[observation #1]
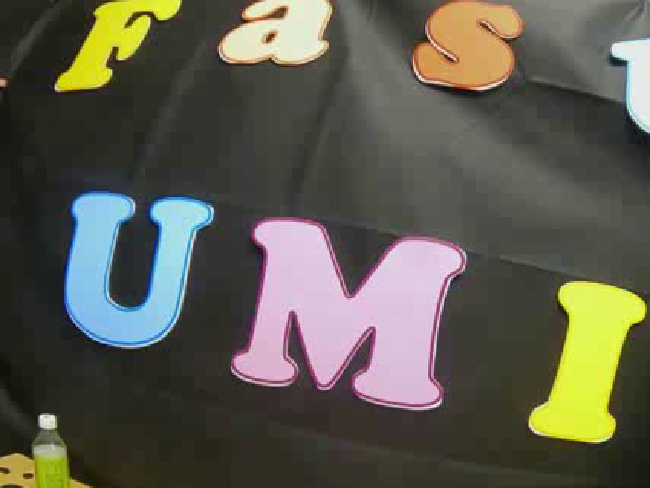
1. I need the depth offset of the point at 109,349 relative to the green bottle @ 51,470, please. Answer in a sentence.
Depth difference is 22.6cm.
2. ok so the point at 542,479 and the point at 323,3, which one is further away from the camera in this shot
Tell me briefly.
The point at 323,3, I'd say.
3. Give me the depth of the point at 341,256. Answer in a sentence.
I'd estimate 82.1cm.
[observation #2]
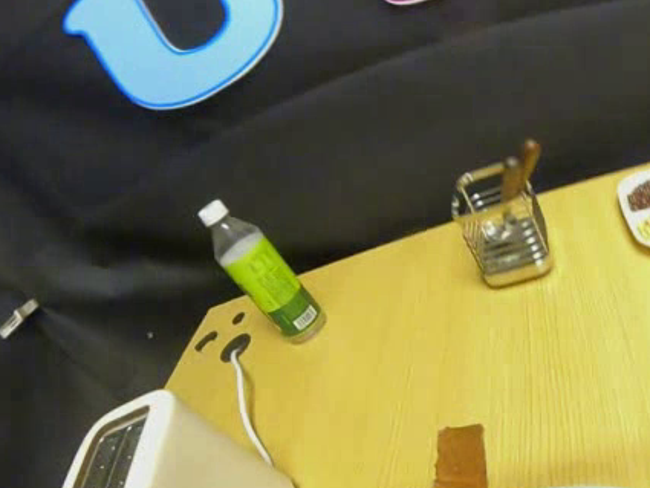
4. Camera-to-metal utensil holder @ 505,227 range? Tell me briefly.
Looks like 44.7cm.
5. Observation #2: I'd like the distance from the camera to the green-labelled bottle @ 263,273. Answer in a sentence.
I'd say 58.5cm.
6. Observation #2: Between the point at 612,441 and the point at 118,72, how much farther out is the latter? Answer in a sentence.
The gap is 42.0cm.
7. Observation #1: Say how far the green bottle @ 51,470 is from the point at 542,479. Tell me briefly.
approx 83.0cm
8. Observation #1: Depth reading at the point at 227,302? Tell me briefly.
Close to 85.0cm.
